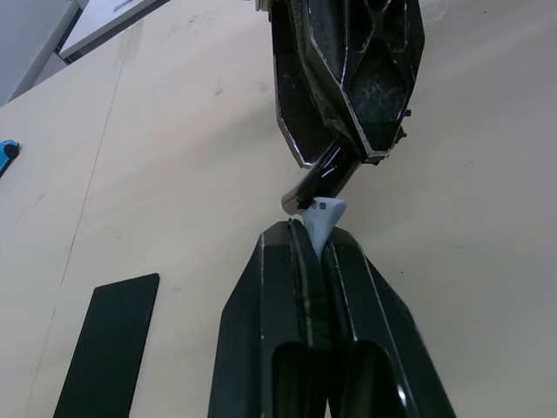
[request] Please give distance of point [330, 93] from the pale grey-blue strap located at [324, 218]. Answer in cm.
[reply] Straight line: 3 cm.
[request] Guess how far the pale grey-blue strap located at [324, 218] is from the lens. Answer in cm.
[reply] Roughly 8 cm.
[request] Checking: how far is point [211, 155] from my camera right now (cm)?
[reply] Roughly 27 cm from the viewpoint.
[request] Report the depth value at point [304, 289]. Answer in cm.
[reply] Somewhere near 7 cm.
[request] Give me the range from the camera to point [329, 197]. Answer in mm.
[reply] Approximately 83 mm.
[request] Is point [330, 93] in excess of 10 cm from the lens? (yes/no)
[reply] No
